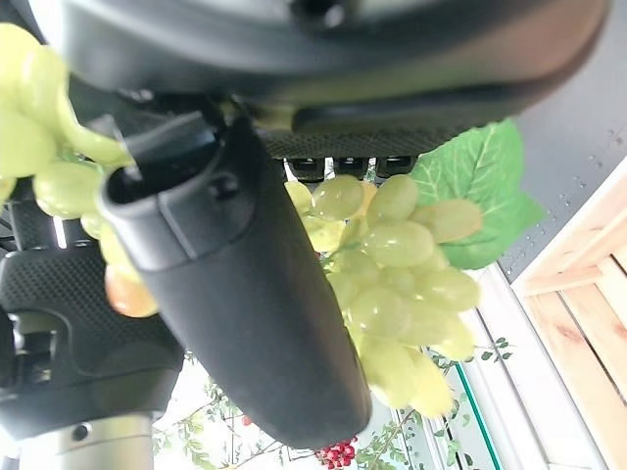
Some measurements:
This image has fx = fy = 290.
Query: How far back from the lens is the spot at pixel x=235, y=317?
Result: 2.3 inches or so.
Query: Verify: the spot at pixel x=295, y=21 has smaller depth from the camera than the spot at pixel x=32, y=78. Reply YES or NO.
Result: YES
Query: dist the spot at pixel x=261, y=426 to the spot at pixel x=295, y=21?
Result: I get 3.4 inches.
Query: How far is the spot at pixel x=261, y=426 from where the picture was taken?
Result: 3.0 inches.
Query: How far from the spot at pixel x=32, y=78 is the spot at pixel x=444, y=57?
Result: Just about 4.9 inches.
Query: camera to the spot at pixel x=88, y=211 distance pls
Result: About 4.2 inches.
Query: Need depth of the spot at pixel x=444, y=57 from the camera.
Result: It's 1.6 inches away.
